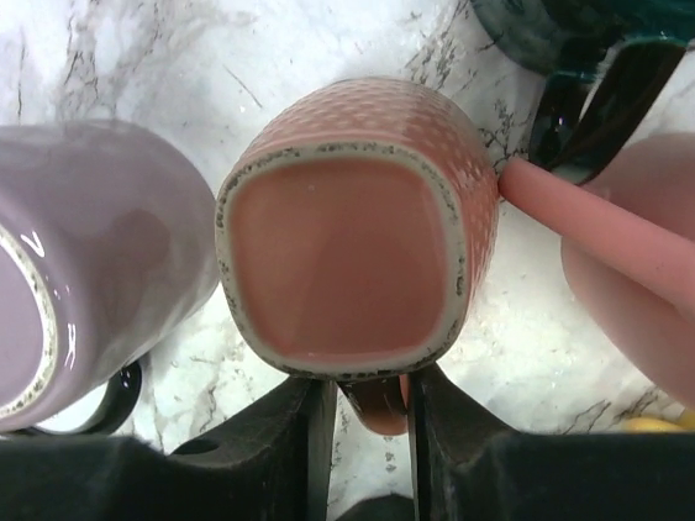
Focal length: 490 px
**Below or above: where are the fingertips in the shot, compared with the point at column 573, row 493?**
above

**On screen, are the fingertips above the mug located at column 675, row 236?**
no

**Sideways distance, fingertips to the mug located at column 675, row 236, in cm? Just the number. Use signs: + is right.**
+7.1

